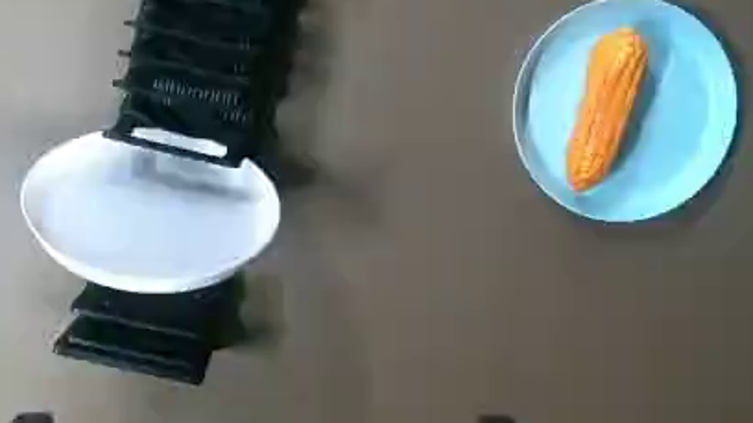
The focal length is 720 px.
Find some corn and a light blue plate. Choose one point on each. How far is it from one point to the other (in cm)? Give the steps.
Corn: at (617, 61), depth ~ 55.4 cm
Light blue plate: at (683, 122), depth ~ 59.6 cm
Offset in the image plane ~ 8.6 cm
Depth offset = 59.6 - 55.4 = 4.2 cm
Distance = sqrt(offset in the image plane**2 + depth offset**2) = sqrt(8.6**2 + 4.2**2) = 9.6 cm
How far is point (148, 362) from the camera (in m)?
0.55
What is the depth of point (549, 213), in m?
0.61
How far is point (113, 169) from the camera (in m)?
0.56
